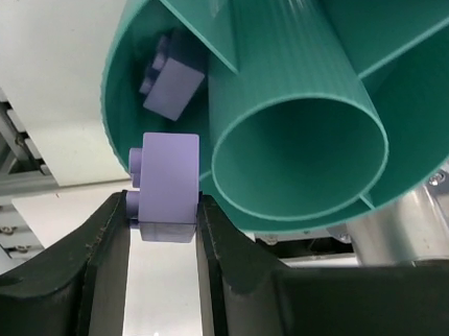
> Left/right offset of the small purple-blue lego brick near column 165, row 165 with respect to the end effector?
1 mm to the right
